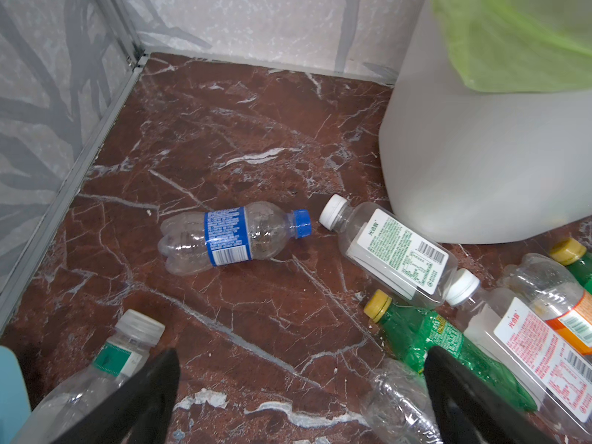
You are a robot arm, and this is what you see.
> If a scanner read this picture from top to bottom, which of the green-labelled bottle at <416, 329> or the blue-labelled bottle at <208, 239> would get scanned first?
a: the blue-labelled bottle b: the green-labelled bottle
a: the blue-labelled bottle
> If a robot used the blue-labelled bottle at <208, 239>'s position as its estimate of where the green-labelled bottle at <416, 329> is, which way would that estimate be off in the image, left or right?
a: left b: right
a: left
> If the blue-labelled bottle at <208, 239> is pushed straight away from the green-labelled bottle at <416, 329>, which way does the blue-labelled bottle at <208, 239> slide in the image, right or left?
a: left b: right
a: left
